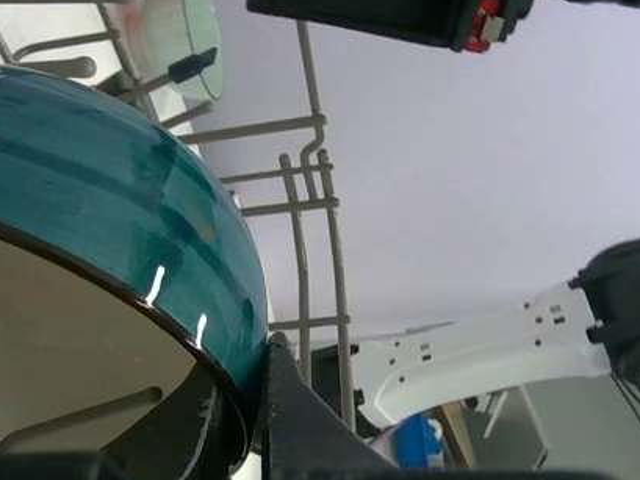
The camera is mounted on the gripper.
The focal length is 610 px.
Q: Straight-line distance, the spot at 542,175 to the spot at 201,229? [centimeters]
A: 69.9 cm
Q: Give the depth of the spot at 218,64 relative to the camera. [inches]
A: 22.1 in
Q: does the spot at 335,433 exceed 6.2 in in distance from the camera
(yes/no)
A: no
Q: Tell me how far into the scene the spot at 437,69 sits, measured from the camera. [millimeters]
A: 658 mm
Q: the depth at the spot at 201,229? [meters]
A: 0.120 m
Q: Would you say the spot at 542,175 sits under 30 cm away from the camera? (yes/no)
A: no
